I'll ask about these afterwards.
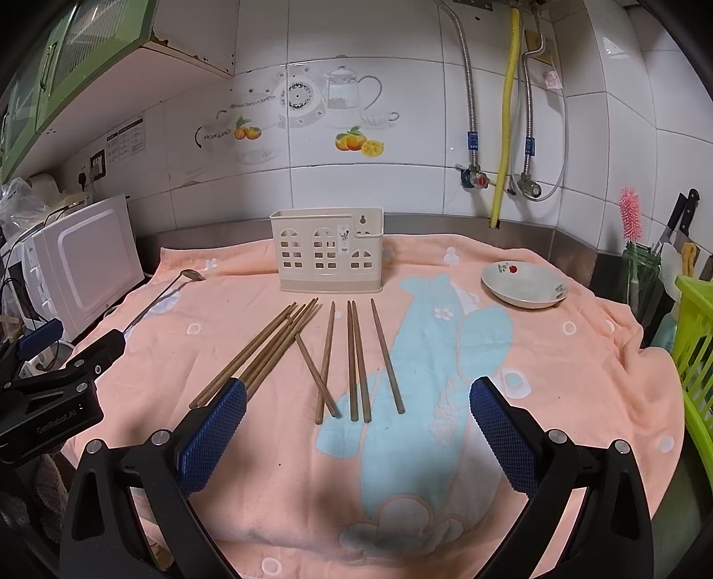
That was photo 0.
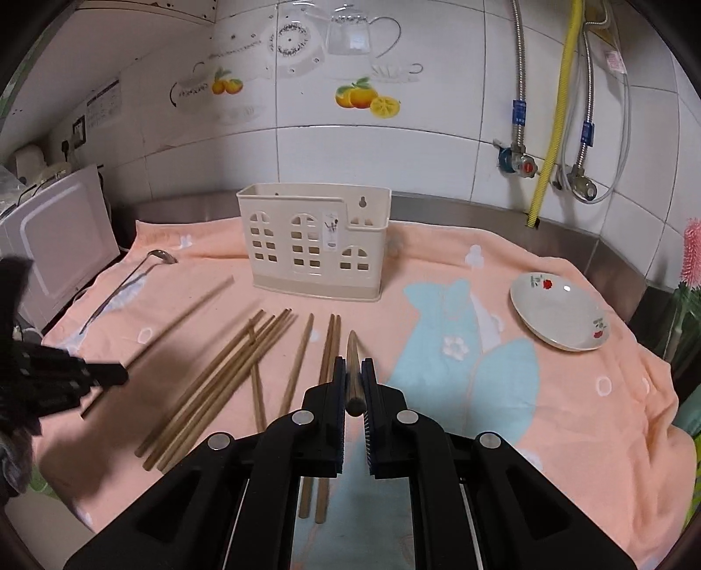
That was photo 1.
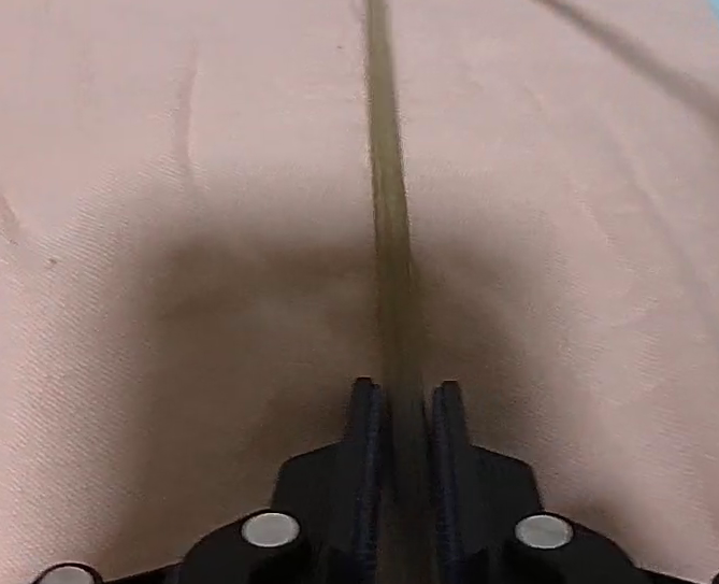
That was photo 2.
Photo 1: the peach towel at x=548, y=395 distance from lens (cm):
23.3
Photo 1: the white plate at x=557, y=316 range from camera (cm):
33.2
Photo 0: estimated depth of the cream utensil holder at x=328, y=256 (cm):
46.4
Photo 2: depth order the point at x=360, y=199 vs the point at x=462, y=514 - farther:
point at x=360, y=199
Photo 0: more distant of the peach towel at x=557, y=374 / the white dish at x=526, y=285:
white dish
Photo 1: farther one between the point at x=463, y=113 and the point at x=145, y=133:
point at x=145, y=133
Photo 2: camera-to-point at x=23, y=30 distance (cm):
17.8
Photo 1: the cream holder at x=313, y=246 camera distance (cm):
32.7
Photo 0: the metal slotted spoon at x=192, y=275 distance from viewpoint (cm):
53.5
